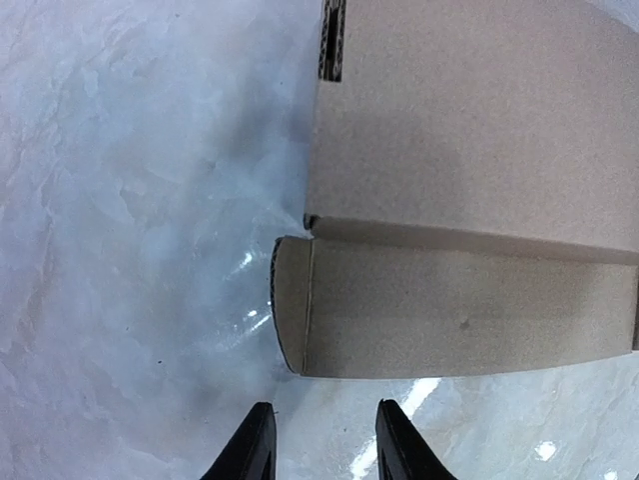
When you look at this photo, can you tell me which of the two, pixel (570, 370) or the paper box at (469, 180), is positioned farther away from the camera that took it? pixel (570, 370)
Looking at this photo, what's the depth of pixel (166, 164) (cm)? 12.3
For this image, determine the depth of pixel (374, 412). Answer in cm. 12.7
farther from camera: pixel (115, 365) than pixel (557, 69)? Yes
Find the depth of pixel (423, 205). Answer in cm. 7.5
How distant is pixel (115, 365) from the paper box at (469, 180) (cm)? 14.2
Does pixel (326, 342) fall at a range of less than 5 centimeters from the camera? No
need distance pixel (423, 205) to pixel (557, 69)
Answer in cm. 6.4
